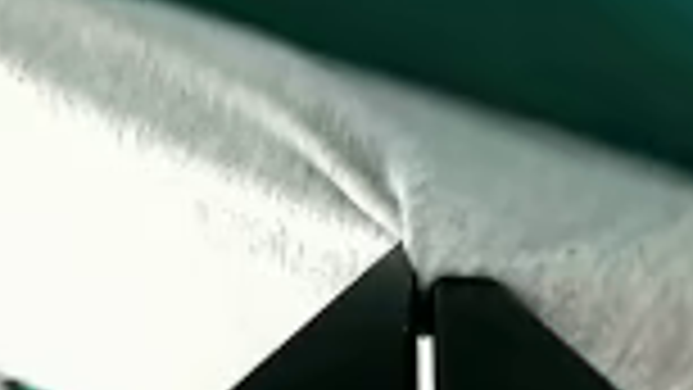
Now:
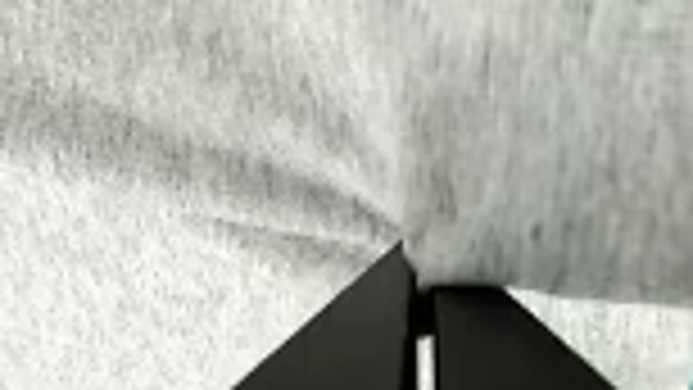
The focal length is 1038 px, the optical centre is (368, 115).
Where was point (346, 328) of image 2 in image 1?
on the gripper
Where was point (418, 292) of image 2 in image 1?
on the gripper
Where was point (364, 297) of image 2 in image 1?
on the gripper
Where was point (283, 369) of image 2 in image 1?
on the gripper
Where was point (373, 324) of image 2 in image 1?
on the gripper
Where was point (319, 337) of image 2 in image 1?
on the gripper
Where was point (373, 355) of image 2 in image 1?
on the gripper
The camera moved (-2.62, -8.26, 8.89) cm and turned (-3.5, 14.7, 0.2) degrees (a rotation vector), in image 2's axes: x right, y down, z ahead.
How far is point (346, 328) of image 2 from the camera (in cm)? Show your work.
In image 1: it moves with the camera, so can't triangulate
Estimated depth ≈ 13.0 cm
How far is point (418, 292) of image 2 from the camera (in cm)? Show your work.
In image 1: it moves with the camera, so can't triangulate
Estimated depth ≈ 15.0 cm
